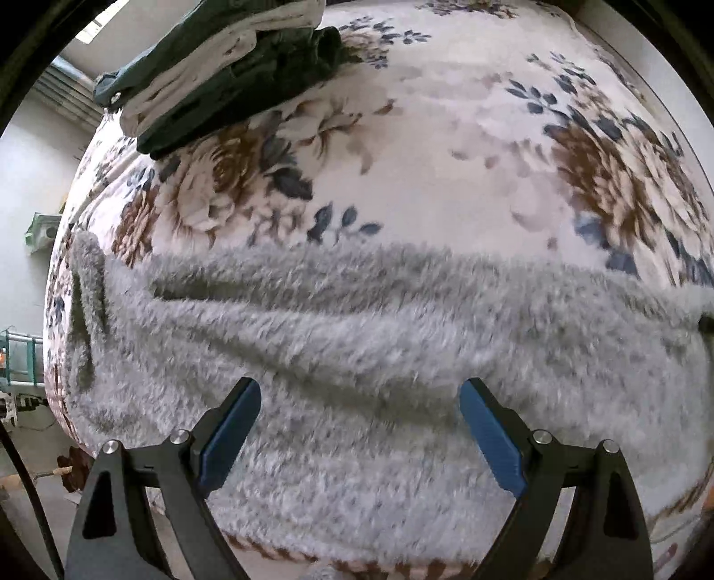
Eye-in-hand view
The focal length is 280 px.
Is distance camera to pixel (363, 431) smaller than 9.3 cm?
no

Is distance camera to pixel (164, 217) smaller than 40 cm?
yes

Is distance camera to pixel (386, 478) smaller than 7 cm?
no

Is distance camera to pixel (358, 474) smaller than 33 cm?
yes

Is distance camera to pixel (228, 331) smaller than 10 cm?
no

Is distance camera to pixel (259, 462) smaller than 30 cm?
yes

